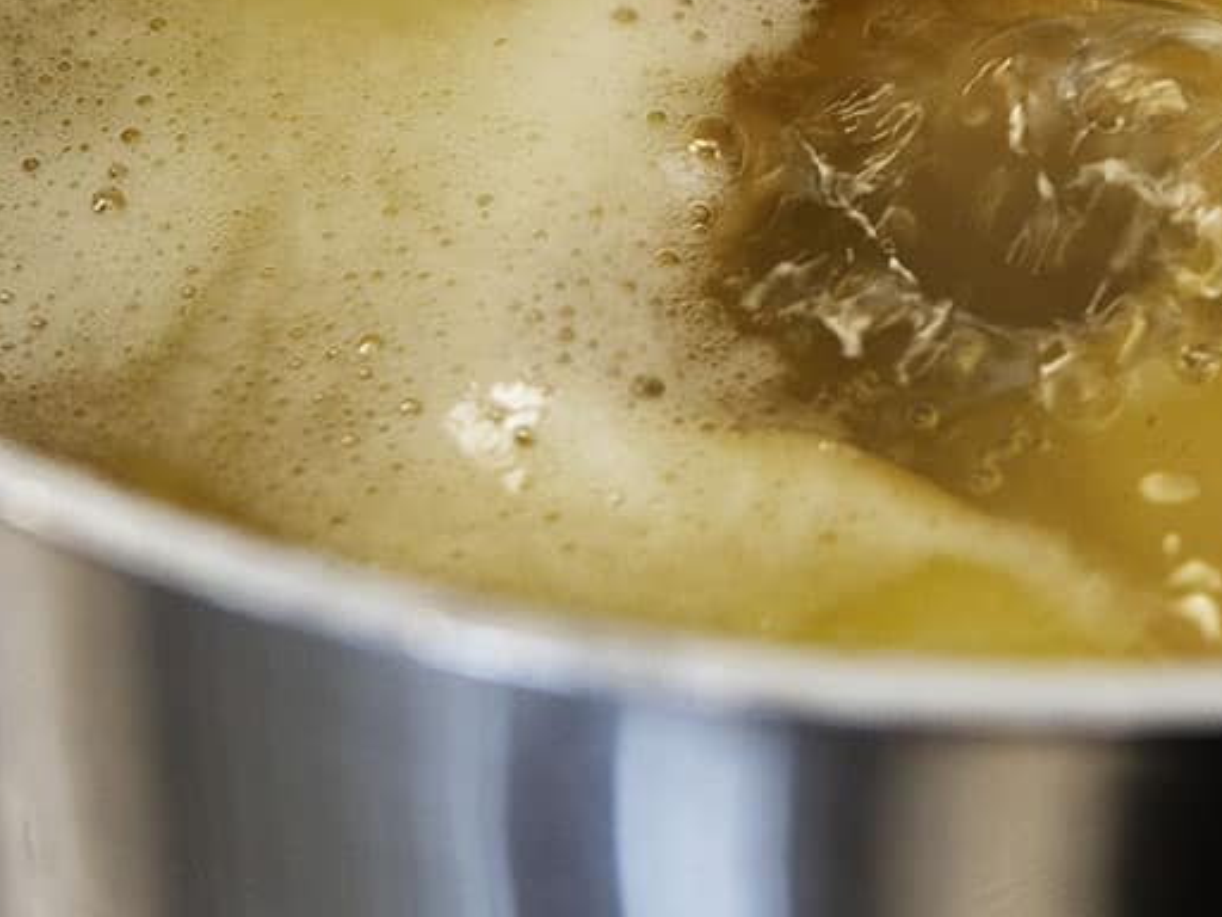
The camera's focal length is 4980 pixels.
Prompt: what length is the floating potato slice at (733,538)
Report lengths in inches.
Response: 2.0

